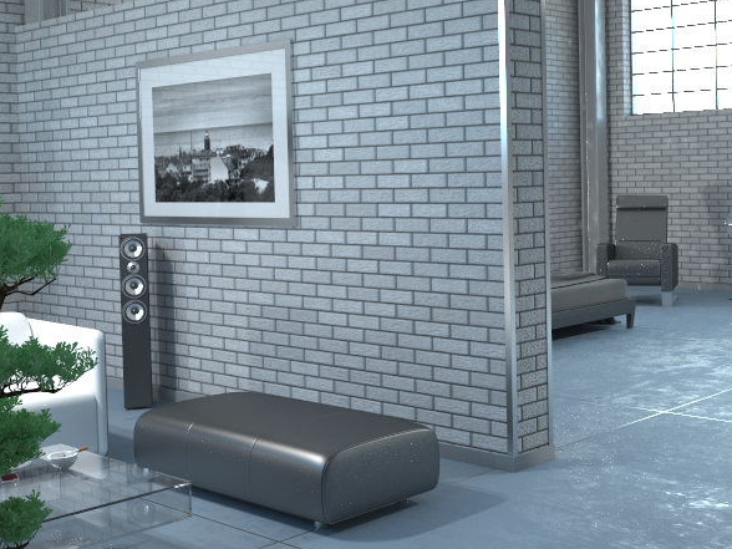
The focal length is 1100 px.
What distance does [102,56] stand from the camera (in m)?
7.26

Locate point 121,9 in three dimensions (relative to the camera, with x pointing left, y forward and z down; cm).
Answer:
(156, 706, -169)

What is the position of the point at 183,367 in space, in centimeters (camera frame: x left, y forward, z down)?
(111, 687, 57)

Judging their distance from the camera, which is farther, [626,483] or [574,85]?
[574,85]

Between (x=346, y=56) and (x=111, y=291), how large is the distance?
266 cm

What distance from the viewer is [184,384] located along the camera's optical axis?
6872 millimetres

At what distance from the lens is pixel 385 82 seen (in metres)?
5.45

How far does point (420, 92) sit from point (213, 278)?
1.96m

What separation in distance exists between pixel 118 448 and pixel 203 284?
48.7 inches

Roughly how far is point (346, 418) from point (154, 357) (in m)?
2.70

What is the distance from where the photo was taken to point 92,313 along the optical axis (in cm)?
758

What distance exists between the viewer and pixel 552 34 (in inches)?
496

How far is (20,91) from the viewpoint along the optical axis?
26.5 feet

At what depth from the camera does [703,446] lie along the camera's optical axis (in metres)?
5.40

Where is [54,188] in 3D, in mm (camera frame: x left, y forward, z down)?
(2171, 7823, -604)

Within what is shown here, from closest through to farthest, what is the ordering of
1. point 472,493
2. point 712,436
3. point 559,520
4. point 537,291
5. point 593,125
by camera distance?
point 559,520 → point 472,493 → point 537,291 → point 712,436 → point 593,125

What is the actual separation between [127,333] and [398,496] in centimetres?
275

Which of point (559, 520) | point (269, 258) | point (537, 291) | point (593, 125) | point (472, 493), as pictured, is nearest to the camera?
point (559, 520)

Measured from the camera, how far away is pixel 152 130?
6.89 meters

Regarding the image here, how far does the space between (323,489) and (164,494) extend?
1.89 ft

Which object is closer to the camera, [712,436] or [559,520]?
[559,520]

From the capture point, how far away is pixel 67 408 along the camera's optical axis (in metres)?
5.26

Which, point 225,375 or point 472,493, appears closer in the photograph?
point 472,493
